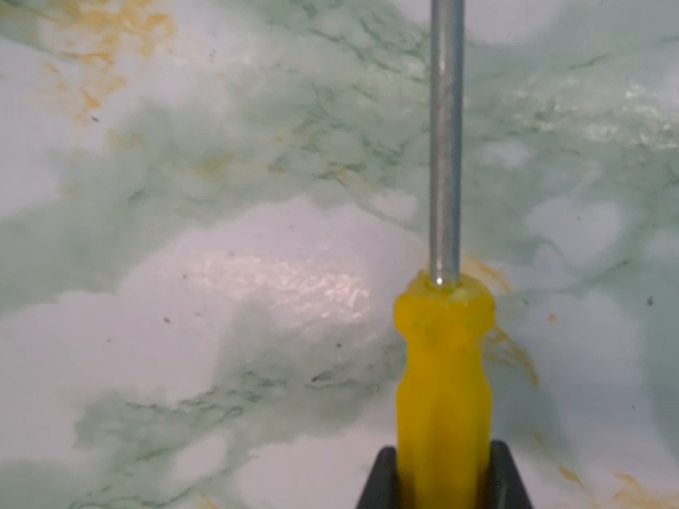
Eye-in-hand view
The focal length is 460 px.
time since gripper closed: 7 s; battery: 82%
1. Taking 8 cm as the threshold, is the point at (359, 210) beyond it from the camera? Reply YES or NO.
YES.
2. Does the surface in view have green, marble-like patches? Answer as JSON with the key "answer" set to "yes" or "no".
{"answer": "yes"}
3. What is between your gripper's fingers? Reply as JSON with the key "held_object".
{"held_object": "screwdriver"}
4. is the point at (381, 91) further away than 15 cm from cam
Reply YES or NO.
NO.
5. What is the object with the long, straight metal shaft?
It is a screwdriver.
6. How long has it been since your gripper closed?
It has been 7 seconds since the gripper closed.
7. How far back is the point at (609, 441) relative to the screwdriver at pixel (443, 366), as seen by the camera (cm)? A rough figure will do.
Around 4 cm.
